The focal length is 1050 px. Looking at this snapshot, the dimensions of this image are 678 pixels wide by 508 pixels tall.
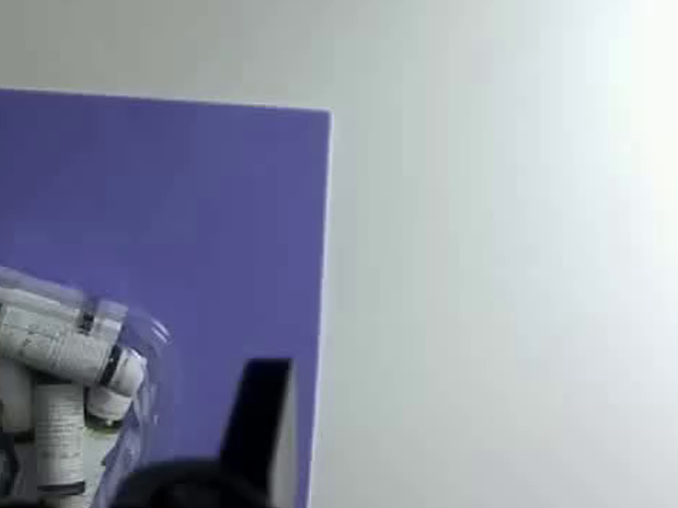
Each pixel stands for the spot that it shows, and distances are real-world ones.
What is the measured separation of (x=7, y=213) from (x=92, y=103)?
71 millimetres

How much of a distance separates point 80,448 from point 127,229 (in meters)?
0.115

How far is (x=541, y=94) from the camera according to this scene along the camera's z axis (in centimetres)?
54.7

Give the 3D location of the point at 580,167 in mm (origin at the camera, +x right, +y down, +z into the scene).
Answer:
(131, -47, 562)

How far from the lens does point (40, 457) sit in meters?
0.539

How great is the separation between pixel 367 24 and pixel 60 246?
0.191m

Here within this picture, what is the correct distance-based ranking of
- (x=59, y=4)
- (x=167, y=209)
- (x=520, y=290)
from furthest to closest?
(x=520, y=290), (x=167, y=209), (x=59, y=4)

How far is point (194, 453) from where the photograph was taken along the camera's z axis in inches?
23.10

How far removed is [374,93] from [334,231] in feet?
0.249

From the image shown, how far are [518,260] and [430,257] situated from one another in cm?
5.0

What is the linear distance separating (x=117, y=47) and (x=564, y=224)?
9.92 inches

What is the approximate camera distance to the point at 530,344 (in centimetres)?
59.3

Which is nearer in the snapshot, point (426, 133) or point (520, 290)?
point (426, 133)

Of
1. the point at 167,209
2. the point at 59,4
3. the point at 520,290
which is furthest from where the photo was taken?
the point at 520,290

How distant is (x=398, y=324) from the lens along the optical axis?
1.899ft

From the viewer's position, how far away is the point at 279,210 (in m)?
0.548

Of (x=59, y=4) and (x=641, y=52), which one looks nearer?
(x=59, y=4)

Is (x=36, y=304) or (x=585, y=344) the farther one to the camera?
(x=585, y=344)

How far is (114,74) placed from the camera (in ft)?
1.700

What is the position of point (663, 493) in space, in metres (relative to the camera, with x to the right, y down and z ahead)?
(0.201, 0.149, 0.638)

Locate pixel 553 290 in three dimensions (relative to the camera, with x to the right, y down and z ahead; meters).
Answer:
(0.121, 0.021, 0.584)

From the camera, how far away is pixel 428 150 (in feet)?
1.800

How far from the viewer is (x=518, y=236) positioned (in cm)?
57.0
